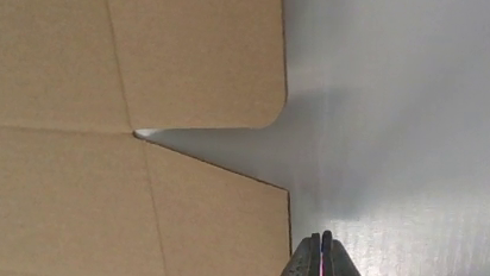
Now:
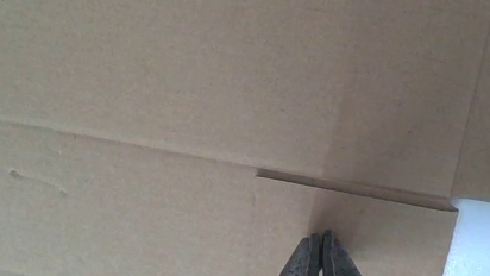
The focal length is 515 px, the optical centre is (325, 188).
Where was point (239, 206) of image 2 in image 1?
[49, 164]
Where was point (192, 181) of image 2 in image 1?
[5, 147]
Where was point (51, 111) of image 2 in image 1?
out of view
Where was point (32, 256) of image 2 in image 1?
out of view
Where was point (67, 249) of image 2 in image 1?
out of view
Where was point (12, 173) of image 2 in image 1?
out of view
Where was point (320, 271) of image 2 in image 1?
on the gripper
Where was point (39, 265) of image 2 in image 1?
out of view
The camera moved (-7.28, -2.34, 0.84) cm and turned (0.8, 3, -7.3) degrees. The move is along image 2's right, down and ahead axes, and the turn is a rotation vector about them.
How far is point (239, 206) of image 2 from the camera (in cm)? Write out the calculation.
Match in image 1: (49, 164)
Lens distortion: small
Without the rotation = (49, 164) rotated by (-0.8, -3, 7.3) degrees = (19, 133)
Parallax in x = 19 - 239 = -220 px
Pixels from centre = 19 - 325 = -306 px
Depth = (focal length · move right - pixels from centre · move ahead) / parallax = (515 · (-7.28) - (-306) · 0.84) / (-220) = (-3749.2 - (-257.04)) / (-220) = -3492.16 / (-220) = 15.9 cm
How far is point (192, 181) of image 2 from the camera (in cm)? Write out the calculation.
Match in image 1: (5, 147)
Lens distortion: small
Without the rotation = (5, 147) rotated by (-0.8, -3, 7.3) degrees = (-25, 110)
Parallax in x = -25 - 192 = -217 px
Pixels from centre = -25 - 325 = -350 px
Depth = (focal length · move right - pixels from centre · move ahead) / parallax = (515 · (-7.28) - (-350) · 0.84) / (-217) = (-3749.2 - (-294)) / (-217) = -3455.2 / (-217) = 15.9 cm
